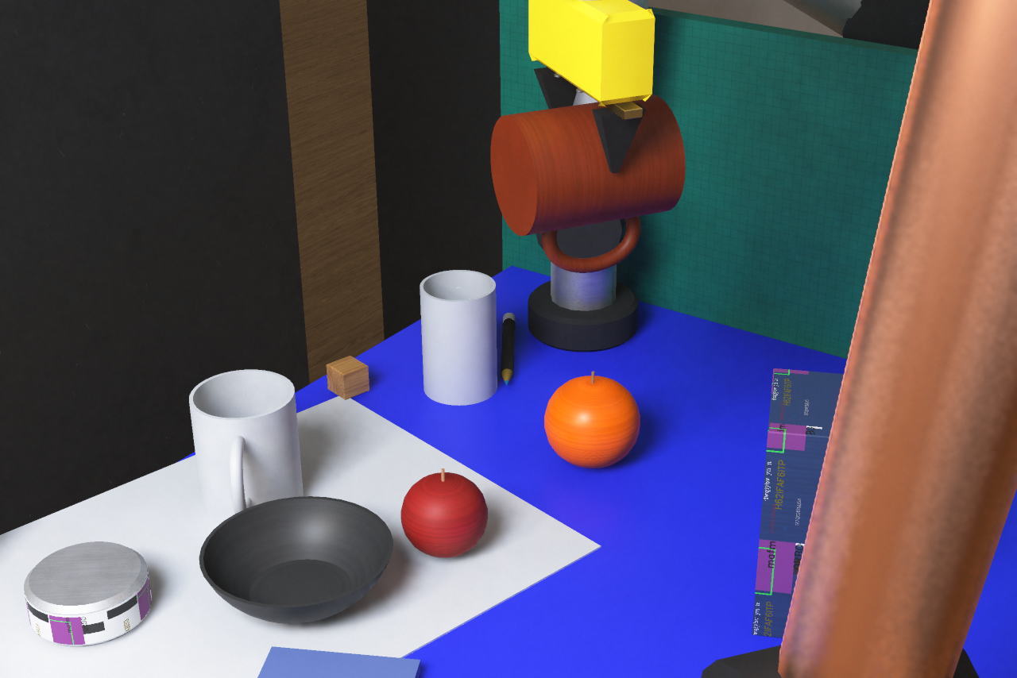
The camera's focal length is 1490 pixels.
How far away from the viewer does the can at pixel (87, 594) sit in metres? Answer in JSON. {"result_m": 1.032}
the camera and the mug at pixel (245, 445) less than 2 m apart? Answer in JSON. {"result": true}
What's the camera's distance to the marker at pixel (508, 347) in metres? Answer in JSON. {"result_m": 1.413}
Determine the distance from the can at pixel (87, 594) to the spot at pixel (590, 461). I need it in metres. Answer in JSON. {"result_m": 0.408}
